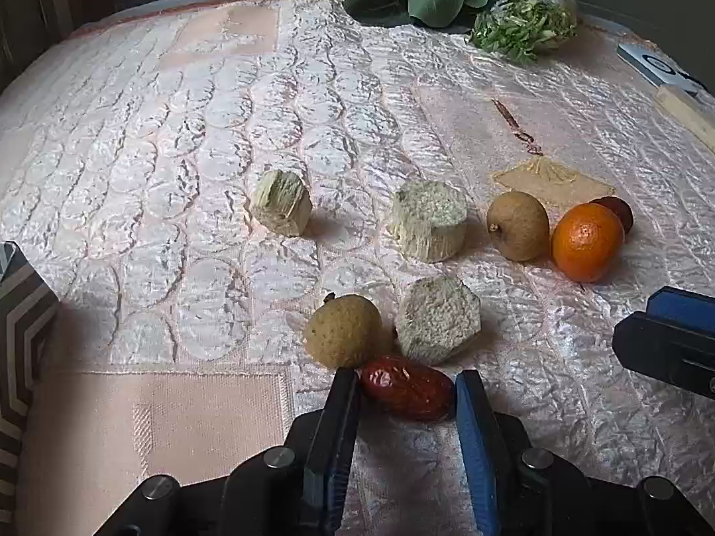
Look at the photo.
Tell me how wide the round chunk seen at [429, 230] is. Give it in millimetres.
roughly 31mm
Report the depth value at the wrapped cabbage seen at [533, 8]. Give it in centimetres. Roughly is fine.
roughly 27cm
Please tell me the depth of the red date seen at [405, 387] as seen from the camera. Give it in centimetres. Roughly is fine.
roughly 12cm
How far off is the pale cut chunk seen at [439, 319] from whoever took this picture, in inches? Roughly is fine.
roughly 5in
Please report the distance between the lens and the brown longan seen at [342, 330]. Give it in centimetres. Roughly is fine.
roughly 12cm
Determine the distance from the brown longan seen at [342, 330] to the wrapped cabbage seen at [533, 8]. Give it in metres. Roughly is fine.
roughly 0.31m
